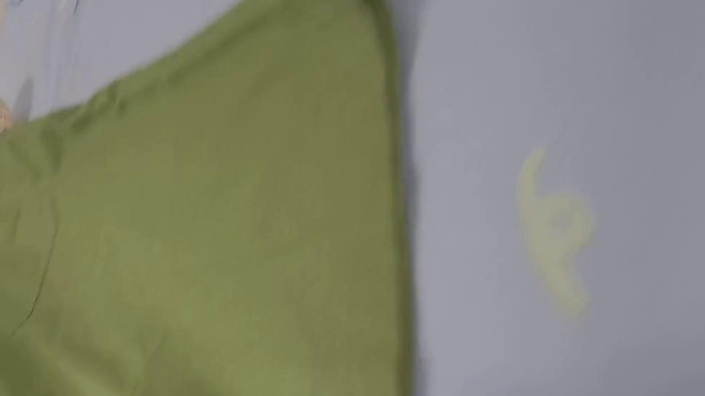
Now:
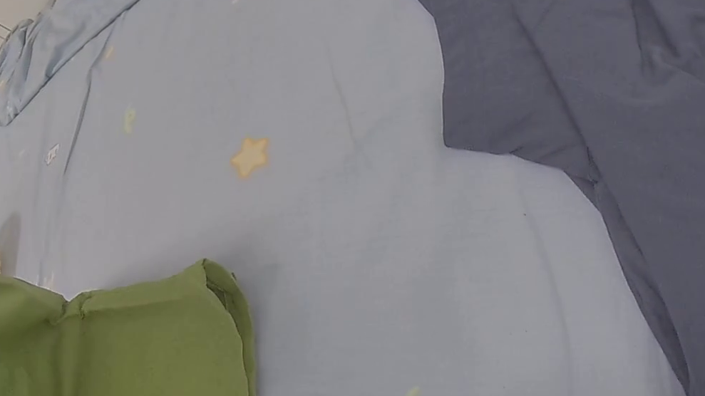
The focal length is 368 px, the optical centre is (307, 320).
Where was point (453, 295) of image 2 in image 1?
[589, 26]
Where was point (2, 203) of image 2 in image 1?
[16, 74]
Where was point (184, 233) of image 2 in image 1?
[206, 16]
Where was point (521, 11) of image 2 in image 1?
out of view
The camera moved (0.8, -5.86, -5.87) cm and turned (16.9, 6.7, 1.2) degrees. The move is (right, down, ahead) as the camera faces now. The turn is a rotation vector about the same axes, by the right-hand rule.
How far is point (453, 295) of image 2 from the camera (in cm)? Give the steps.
In image 1: (589, 26)
Lens distortion: too large to triangulate
Depth by eye ≈ 17.8 cm
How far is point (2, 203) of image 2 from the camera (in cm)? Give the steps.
In image 1: (16, 74)
Lens distortion: too large to triangulate
Depth by eye ≈ 60.1 cm
